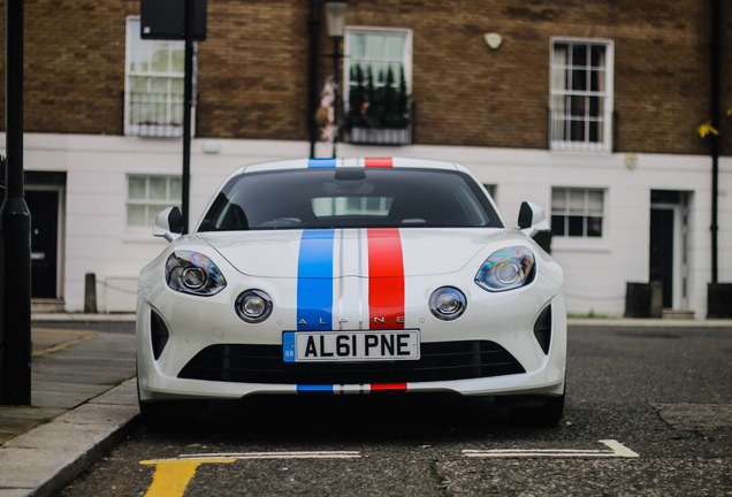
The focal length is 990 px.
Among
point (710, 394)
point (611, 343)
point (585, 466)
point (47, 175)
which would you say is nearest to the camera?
point (585, 466)

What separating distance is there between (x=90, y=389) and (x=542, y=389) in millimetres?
3047

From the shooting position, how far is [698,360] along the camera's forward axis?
9.53m

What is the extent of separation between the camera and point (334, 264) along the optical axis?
4734 mm

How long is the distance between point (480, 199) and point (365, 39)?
13840mm

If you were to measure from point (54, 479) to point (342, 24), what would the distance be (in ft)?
39.7

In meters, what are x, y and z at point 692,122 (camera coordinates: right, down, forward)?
(6.73, -2.60, 20.31)

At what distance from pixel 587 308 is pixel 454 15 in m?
6.39

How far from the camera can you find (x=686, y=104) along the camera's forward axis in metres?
20.3

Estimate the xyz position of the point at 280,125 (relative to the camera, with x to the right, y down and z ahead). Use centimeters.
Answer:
(-163, -234, 1878)

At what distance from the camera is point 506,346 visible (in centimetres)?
459

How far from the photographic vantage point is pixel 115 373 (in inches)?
286

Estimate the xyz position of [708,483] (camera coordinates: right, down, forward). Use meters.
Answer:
(1.34, 0.92, 3.84)

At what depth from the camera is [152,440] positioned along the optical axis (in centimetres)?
493

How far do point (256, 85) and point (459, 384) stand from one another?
1488 centimetres

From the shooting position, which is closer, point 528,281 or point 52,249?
point 528,281

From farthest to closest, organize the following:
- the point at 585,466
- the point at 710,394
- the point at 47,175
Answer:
1. the point at 47,175
2. the point at 710,394
3. the point at 585,466

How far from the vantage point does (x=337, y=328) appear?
14.7ft

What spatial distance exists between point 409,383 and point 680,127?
56.6ft

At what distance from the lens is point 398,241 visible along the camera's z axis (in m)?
5.02

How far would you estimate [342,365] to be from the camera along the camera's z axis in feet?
14.7
